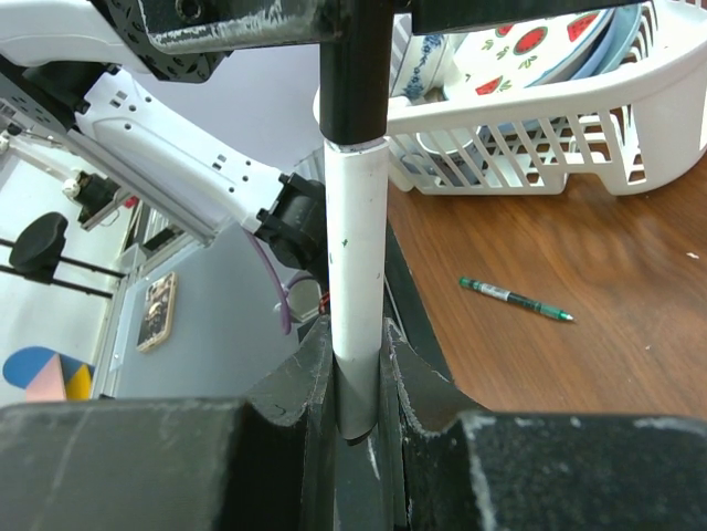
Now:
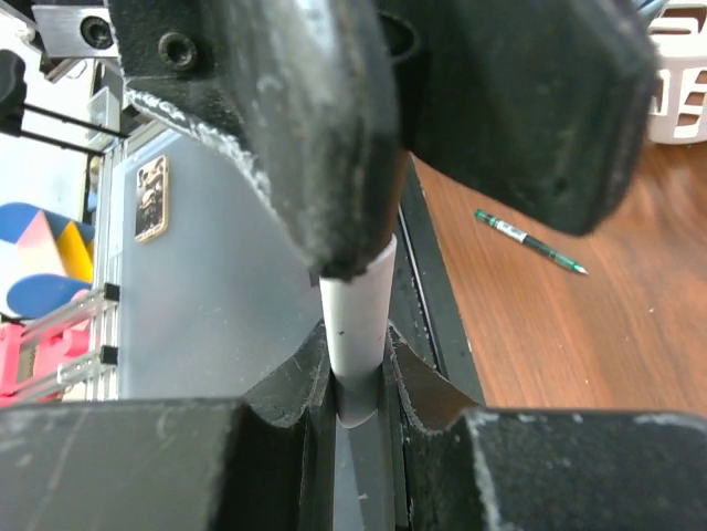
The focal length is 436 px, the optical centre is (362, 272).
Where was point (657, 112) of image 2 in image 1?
[606, 161]
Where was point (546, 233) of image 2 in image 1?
[529, 290]
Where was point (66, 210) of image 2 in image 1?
[81, 355]
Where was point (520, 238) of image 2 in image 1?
[504, 296]
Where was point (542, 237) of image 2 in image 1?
[525, 291]
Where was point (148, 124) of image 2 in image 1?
[165, 247]
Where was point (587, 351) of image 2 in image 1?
[590, 399]
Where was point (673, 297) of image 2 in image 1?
[666, 331]
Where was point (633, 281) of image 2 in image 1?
[623, 322]
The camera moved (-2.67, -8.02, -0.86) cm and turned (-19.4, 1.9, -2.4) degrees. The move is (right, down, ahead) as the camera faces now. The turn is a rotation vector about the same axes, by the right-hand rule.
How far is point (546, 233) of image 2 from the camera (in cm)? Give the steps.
Match in image 1: (529, 290)
Lens distortion: small
With the camera's turn undone = (529, 290) rotated by (19.4, -1.9, 2.4) degrees = (521, 146)
Parallax in y = 146 − 233 = -87 px
Pixels from centre = 146 − 272 = -126 px
Depth = (focal length × move down − pixels from centre × move ahead) / parallax = (436 × (-8.02) − (-126) × (-0.86)) / (-87) = (-3496.72 − 108.36) / (-87) = -3605.08 / (-87) = 41.4 cm
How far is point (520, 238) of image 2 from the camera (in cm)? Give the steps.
Match in image 1: (504, 296)
Lens distortion: small
With the camera's turn undone = (504, 296) rotated by (19.4, -1.9, 2.4) degrees = (495, 151)
Parallax in y = 151 − 238 = -87 px
Pixels from centre = 151 − 272 = -121 px
Depth = (focal length × move down − pixels from centre × move ahead) / parallax = (436 × (-8.02) − (-121) × (-0.86)) / (-87) = (-3496.72 − 104.06) / (-87) = -3600.78 / (-87) = 41.4 cm
